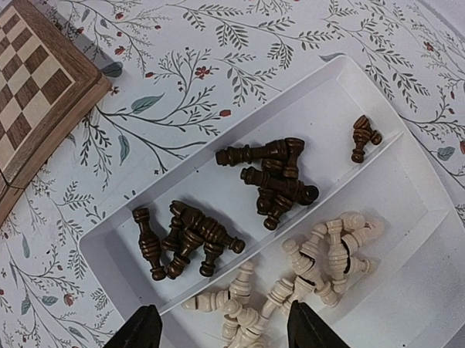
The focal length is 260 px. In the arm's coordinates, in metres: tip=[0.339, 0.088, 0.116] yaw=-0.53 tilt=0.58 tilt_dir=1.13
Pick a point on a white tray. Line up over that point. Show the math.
White tray: at (402, 312)
Where the gripper would land: (229, 274)
Gap right in the image ~ 0.158 m
Gap up in the image ~ -0.057 m
Image right, in the arm's axes = (cos(yaw), sin(yaw)) = (cos(-0.53), sin(-0.53)) = (0.863, -0.506)
Image up, in the arm's axes = (-sin(yaw), cos(yaw)) = (0.506, 0.863)
Move = gap right * image right + gap up * image up = 0.158 * (0.863, -0.506) + (-0.057) * (0.506, 0.863) = (0.108, -0.129) m
Target = tip + move = (0.339, 0.088) + (0.108, -0.129) = (0.447, -0.041) m
Distance to move = sqrt(0.108**2 + (-0.129)**2) = 0.168 m
Lined up to begin with (within 0.02 m)? 0.168 >= 0.02, so no
